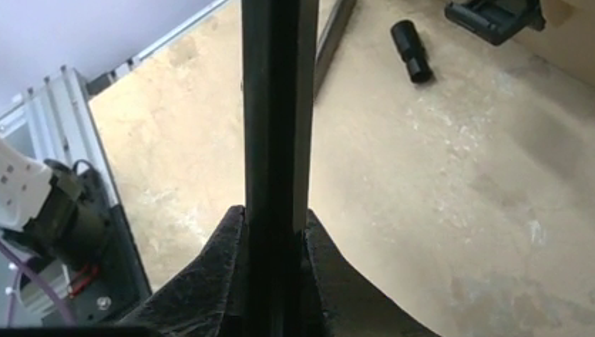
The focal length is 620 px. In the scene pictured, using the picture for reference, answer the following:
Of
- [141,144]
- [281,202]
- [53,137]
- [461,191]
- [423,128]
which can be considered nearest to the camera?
[281,202]

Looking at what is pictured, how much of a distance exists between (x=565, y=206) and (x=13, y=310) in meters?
0.592

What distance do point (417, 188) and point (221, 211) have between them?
211mm

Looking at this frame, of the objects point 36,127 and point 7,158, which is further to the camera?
point 36,127

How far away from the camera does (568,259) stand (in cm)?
51.5

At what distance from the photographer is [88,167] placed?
0.760m

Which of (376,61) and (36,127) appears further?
(36,127)

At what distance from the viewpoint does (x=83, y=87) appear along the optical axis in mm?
870

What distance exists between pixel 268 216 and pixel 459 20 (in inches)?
16.50

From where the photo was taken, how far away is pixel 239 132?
2.330 feet

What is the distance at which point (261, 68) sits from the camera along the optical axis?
92mm

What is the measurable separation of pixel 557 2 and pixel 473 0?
0.208 feet

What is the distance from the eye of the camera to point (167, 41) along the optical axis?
2.842 feet

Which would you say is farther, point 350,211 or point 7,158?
point 350,211

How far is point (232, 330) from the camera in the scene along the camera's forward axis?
0.287 ft

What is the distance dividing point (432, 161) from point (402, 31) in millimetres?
151

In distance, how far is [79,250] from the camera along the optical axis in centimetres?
65.1

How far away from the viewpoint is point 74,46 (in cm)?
85.7

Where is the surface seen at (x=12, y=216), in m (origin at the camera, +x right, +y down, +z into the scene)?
(-0.259, 0.044, 0.554)

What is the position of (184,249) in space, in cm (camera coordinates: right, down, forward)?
(-12.1, 8.6, 66.2)

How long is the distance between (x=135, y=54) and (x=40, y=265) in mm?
353

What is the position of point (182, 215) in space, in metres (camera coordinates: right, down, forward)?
(-0.127, 0.052, 0.686)

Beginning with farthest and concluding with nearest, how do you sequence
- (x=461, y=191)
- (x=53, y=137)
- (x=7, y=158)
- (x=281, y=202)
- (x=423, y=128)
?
(x=53, y=137)
(x=423, y=128)
(x=461, y=191)
(x=7, y=158)
(x=281, y=202)
